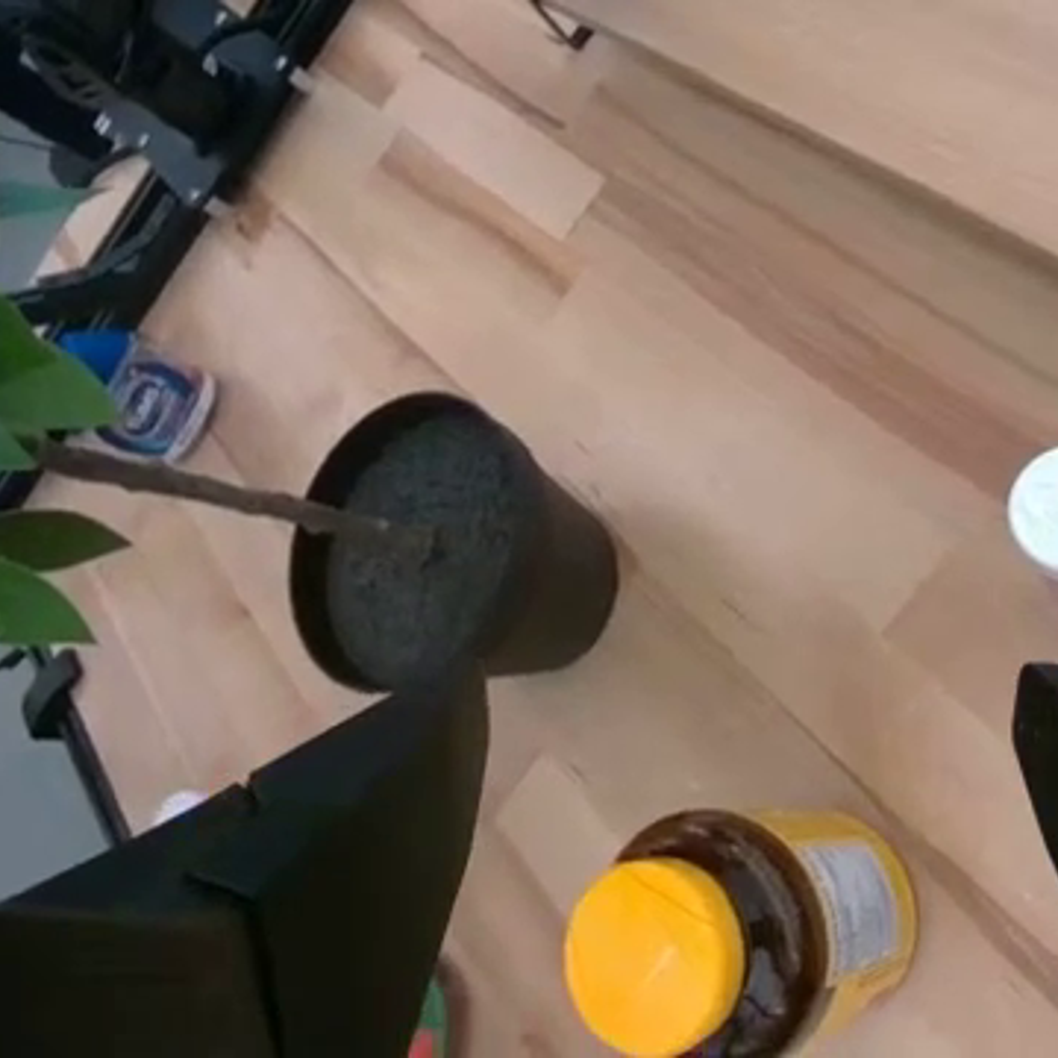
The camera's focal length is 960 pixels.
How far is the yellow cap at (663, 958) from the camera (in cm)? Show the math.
Actual size ≈ 4.8 cm
Edges: (565, 958), (745, 958)
Size in the image = 745 − 565 = 180 px
Depth = focal length × actual size / size in the image = 960 × 4.8 / 180 = 25.6 cm
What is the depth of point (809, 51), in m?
0.397
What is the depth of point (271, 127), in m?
0.669
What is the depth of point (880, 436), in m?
0.391
